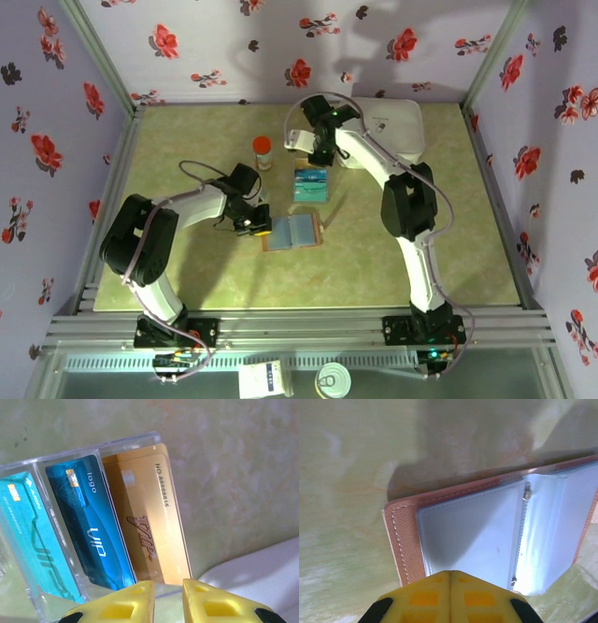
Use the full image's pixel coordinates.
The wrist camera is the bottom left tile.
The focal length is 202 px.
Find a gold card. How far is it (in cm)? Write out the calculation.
Pixel: (149, 520)
Endpoints: (133, 449), (161, 582)
Apparent span = √((161 - 133)² + (582 - 449)²) = 136 px
Actual span ≈ 8.8 cm
Depth = focal length · actual span / apparent span = 202 · 8.8 / 136 = 13.1 cm
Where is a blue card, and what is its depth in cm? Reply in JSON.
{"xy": [92, 526], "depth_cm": 12.8}
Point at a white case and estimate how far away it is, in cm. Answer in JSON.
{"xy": [277, 582], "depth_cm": 17.0}
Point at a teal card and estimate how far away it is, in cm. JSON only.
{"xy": [29, 535], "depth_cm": 13.5}
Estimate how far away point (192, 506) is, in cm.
19.2
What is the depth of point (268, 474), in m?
0.209
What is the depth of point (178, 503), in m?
0.187
